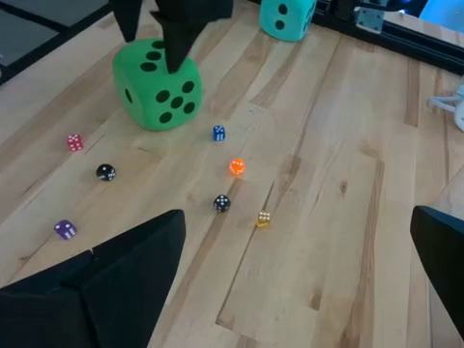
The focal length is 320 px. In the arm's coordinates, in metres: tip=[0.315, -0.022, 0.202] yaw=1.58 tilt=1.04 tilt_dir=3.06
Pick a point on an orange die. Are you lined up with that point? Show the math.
Orange die: pixel (237, 164)
Going straight down, the gripper lands at: (250, 344)
Gap right in the picture ≈ -0.027 m
Gap up in the picture ≈ 0.183 m
Picture right, in the arm's axes = (cos(yaw), sin(yaw)) = (cos(1.58), sin(1.58)) = (-0.009, 1.000)
Picture up, in the arm's axes = (-sin(yaw), cos(yaw)) = (-1.000, -0.009)
Move = gap right · picture right + gap up · picture up = -0.027 · (-0.009, 1.000) + 0.183 · (-1.000, -0.009) = (-0.183, -0.029) m
New position = tip + move = (0.315, -0.022) + (-0.183, -0.029) = (0.132, -0.051) m
Length of the move = √((-0.183)² + (-0.029)²) = 0.185 m
Lined up (within 0.02 m)? 0.185 ≥ 0.02, so no
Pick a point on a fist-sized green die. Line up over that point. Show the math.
Fist-sized green die: pixel (159, 95)
Going straight down, the gripper lands at: (250, 344)
Gap right in the picture ≈ -0.119 m
Gap up in the picture ≈ 0.227 m
Picture right, in the arm's axes = (cos(yaw), sin(yaw)) = (cos(1.58), sin(1.58)) = (-0.009, 1.000)
Picture up, in the arm's axes = (-sin(yaw), cos(yaw)) = (-1.000, -0.009)
Move = gap right · picture right + gap up · picture up = -0.119 · (-0.009, 1.000) + 0.227 · (-1.000, -0.009) = (-0.226, -0.121) m
New position = tip + move = (0.315, -0.022) + (-0.226, -0.121) = (0.089, -0.143) m
Length of the move = √((-0.226)² + (-0.121)²) = 0.256 m
Lined up before moving (within 0.02 m)? 0.256 ≥ 0.02, so no
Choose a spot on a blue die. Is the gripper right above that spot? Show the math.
Blue die: pixel (217, 130)
Going straight down, the gripper lands at: (250, 344)
Gap right in the picture ≈ -0.056 m
Gap up in the picture ≈ 0.234 m
Picture right, in the arm's axes = (cos(yaw), sin(yaw)) = (cos(1.58), sin(1.58)) = (-0.009, 1.000)
Picture up, in the arm's axes = (-sin(yaw), cos(yaw)) = (-1.000, -0.009)
Move = gap right · picture right + gap up · picture up = -0.056 · (-0.009, 1.000) + 0.234 · (-1.000, -0.009) = (-0.233, -0.058) m
New position = tip + move = (0.315, -0.022) + (-0.233, -0.058) = (0.082, -0.080) m
Length of the move = √((-0.233)² + (-0.058)²) = 0.240 m
Lined up (within 0.02 m)? 0.240 ≥ 0.02, so no
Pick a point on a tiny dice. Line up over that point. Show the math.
Tiny dice: pixel (74, 139)
Going straight down, the gripper lands at: (250, 344)
Gap right in the picture ≈ -0.209 m
Gap up in the picture ≈ 0.190 m
Picture right, in the arm's axes = (cos(yaw), sin(yaw)) = (cos(1.58), sin(1.58)) = (-0.009, 1.000)
Picture up, in the arm's axes = (-sin(yaw), cos(yaw)) = (-1.000, -0.009)
Move = gap right · picture right + gap up · picture up = -0.209 · (-0.009, 1.000) + 0.190 · (-1.000, -0.009) = (-0.188, -0.211) m
New position = tip + move = (0.315, -0.022) + (-0.188, -0.211) = (0.127, -0.233) m
Length of the move = √((-0.188)² + (-0.211)²) = 0.283 m
Lined up before moving (within 0.02 m)? 0.283 ≥ 0.02, so no
